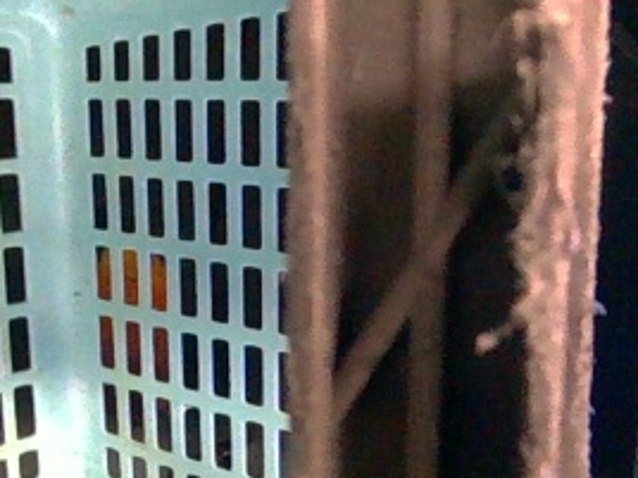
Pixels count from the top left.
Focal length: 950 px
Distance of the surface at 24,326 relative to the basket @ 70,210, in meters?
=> Roughly 0.048m.
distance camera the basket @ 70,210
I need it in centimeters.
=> Roughly 36.1cm.
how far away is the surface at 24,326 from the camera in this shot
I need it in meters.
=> Somewhere near 0.362m.
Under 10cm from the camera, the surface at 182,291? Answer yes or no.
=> No
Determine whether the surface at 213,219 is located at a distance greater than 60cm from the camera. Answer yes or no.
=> No
